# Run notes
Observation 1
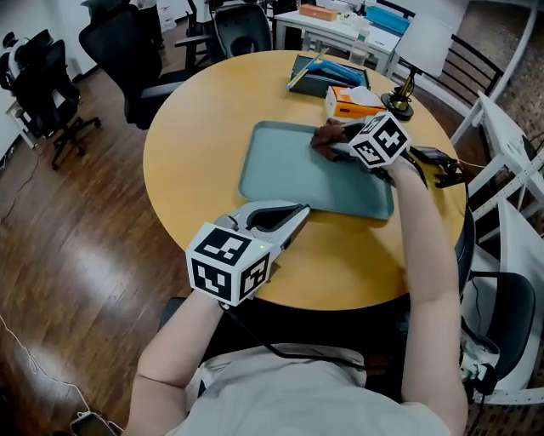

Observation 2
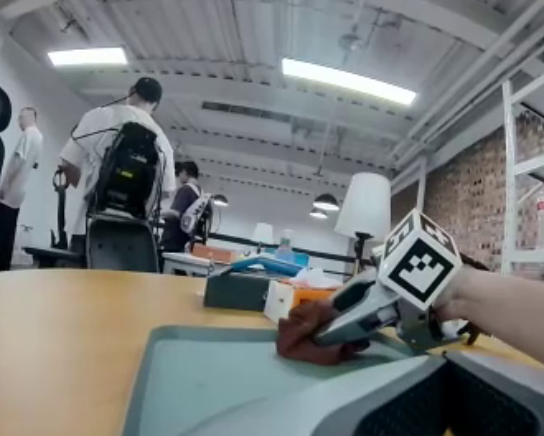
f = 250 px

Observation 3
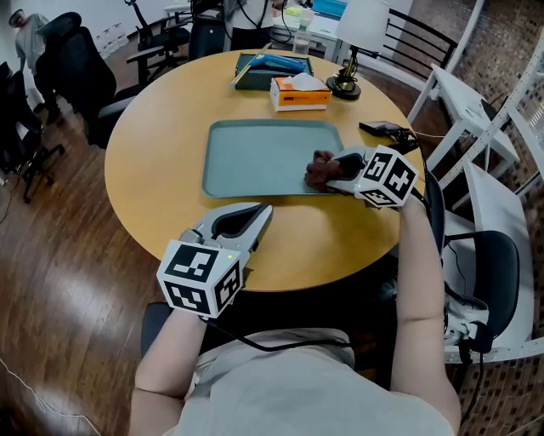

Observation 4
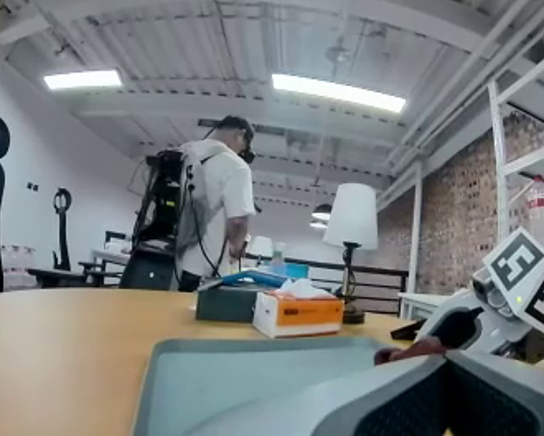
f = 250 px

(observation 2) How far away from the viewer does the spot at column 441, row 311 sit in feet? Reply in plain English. The camera sees the spot at column 441, row 311 at a depth of 0.7 feet.
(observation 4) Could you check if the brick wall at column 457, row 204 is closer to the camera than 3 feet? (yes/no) No.
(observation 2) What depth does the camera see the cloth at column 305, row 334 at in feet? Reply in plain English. The z-distance from the camera to the cloth at column 305, row 334 is 0.9 feet.
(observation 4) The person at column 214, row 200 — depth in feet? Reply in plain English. The distance from the camera to the person at column 214, row 200 is 3.7 feet.
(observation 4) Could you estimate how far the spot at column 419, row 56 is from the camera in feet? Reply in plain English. The estimated depth of the spot at column 419, row 56 from the camera is 6.3 feet.
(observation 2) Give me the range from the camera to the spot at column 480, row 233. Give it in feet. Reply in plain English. The camera is separated from the spot at column 480, row 233 by 5.9 feet.
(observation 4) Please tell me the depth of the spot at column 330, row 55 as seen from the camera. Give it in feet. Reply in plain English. The photo places the spot at column 330, row 55 at a depth of 5.9 feet.
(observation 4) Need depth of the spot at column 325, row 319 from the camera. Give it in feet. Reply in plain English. The photo places the spot at column 325, row 319 at a depth of 1.5 feet.
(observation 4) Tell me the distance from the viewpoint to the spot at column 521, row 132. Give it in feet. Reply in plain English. The spot at column 521, row 132 has a depth from the camera of 4.3 feet.
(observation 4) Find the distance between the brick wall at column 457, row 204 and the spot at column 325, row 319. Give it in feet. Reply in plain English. Taking depth into account, the brick wall at column 457, row 204 and the spot at column 325, row 319 are 8.7 feet apart.
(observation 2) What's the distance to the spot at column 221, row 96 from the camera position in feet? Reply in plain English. The estimated depth of the spot at column 221, row 96 from the camera is 10.9 feet.
